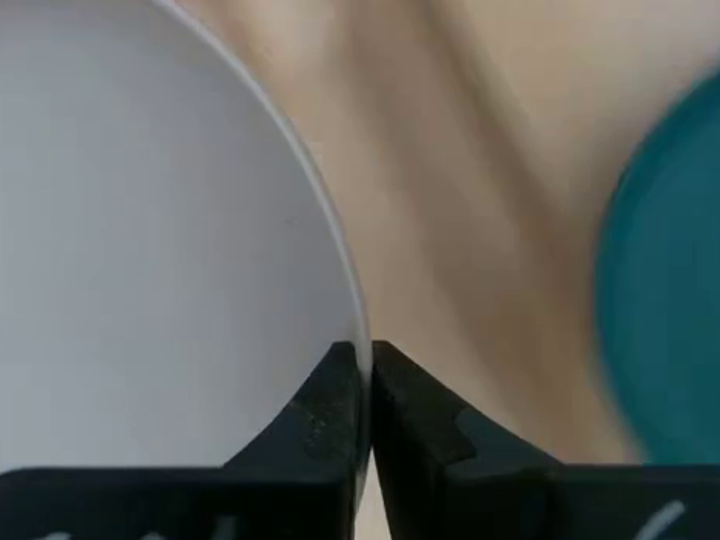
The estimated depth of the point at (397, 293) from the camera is 256 mm.
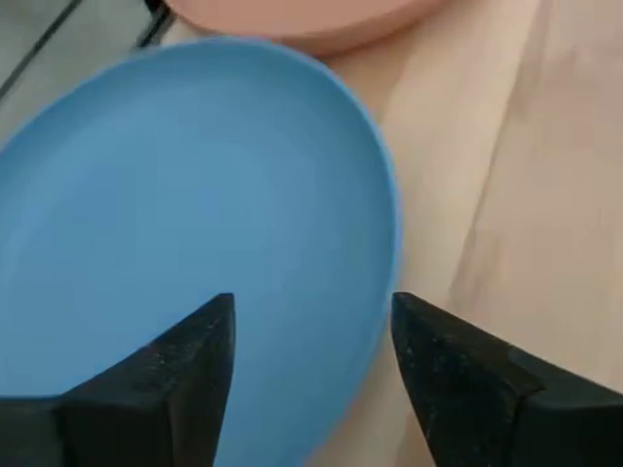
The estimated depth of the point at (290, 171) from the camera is 167 mm.
